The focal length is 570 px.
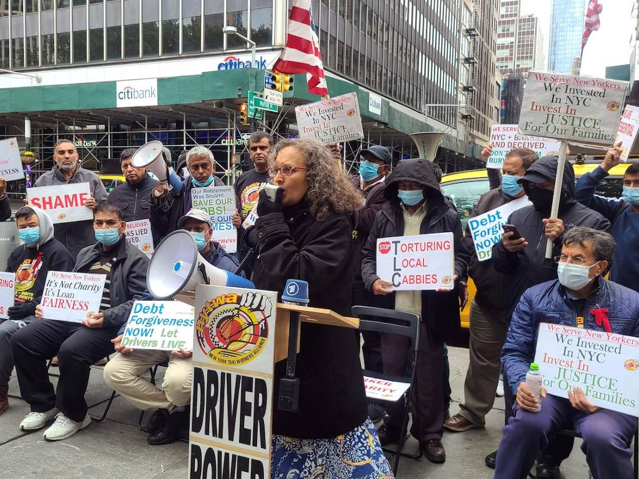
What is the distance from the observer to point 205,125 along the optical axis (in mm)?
26432

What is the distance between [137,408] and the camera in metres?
4.59

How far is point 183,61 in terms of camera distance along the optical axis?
1111 inches

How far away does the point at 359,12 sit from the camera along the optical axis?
119 ft

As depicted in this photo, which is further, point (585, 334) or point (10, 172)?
point (10, 172)

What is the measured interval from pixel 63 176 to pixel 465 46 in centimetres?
7231

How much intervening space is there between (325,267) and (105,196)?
15.2 feet

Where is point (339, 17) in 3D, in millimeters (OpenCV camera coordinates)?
(1136, -12743, 32962)

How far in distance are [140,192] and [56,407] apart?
243 cm

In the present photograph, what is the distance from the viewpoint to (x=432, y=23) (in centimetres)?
5643

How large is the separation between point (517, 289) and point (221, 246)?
8.64ft

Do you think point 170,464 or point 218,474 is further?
point 170,464

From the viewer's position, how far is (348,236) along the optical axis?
255 centimetres

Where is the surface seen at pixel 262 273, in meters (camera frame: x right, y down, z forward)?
(-0.25, 0.15, 2.50)

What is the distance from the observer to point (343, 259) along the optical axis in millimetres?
2487

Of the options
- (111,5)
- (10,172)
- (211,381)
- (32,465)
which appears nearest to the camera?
(211,381)

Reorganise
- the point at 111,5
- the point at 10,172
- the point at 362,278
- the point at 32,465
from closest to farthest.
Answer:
the point at 32,465 < the point at 362,278 < the point at 10,172 < the point at 111,5

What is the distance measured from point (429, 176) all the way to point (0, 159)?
13.6 feet

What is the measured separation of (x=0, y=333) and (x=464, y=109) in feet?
234

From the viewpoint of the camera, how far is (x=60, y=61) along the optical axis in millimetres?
31043

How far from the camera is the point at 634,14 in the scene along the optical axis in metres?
61.4

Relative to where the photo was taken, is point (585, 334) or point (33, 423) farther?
point (33, 423)

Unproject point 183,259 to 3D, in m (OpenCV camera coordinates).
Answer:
(-0.56, 0.08, 2.35)
